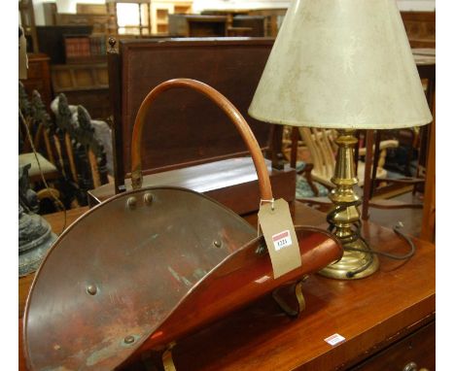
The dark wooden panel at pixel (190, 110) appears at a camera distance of 2.0 meters.
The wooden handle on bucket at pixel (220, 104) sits 1.5 meters from the camera.
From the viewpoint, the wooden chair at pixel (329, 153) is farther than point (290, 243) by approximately 2.5 meters.
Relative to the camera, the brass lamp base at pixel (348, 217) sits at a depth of 1.8 meters.
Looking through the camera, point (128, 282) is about 1.7 meters away.
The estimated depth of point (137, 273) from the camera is 1.7 meters.
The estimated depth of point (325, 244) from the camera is 1.6 meters.
